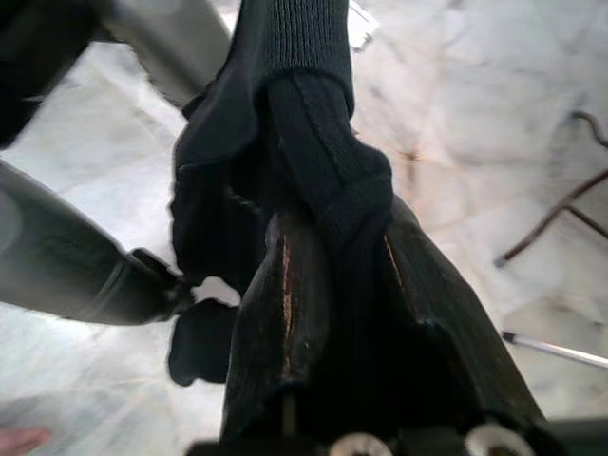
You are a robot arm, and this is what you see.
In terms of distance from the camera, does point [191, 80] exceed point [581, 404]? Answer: No.
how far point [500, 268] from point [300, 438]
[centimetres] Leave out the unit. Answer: 110.4
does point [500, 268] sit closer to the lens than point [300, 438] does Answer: No.
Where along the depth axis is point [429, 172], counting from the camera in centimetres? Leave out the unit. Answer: 106.2
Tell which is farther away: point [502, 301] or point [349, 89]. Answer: point [502, 301]
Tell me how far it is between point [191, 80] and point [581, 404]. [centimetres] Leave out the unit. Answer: 118.5
